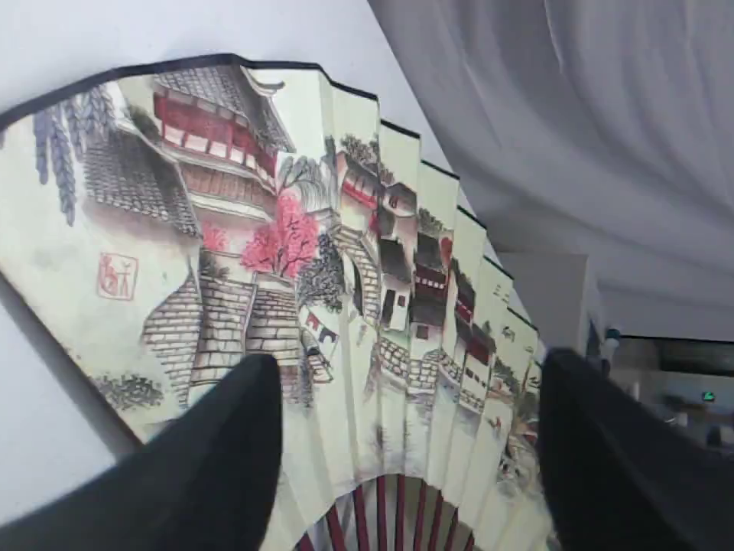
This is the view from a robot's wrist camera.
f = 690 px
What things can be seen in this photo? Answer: A painted folding fan, two dark gripper fingers, a white surface and grey fabric-like folds.
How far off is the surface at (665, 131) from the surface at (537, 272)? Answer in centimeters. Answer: approx 44.2 centimeters
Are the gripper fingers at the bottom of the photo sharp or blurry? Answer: Dark and blurry
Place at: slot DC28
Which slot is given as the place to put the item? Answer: DC28
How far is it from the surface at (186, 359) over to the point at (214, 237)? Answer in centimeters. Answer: About 4.6 centimeters apart.
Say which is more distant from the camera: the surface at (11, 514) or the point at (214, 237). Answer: I think the point at (214, 237).
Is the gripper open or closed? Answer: Open
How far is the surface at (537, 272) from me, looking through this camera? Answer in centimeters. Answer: The surface at (537, 272) sits about 169.5 centimeters away.
